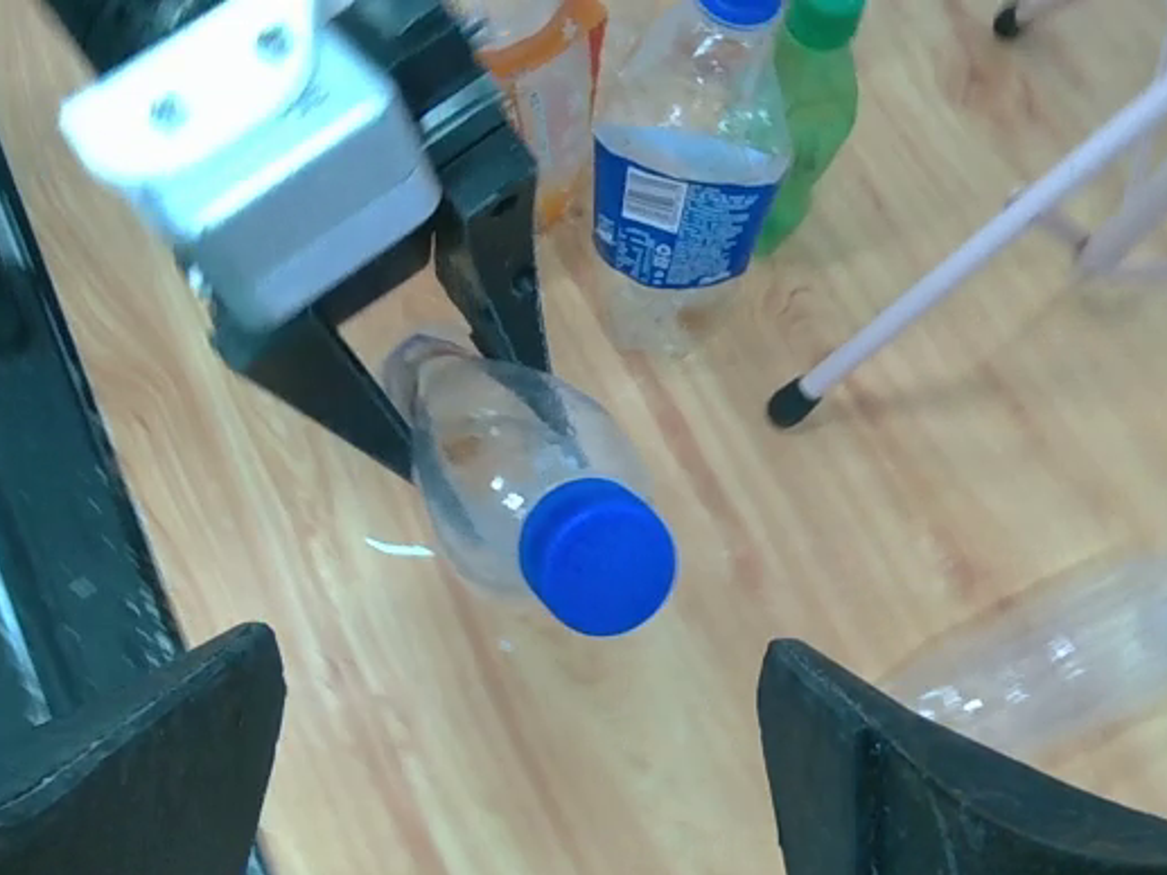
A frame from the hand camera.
Which of the blue cap seen at column 594, row 535 or the green bottle seen at column 834, row 89 could the wrist camera touch with a longer straight move? the green bottle
To make the green bottle seen at column 834, row 89's bounding box enclose the blue cap seen at column 594, row 535 as well, do you extend it on the left or right side? left
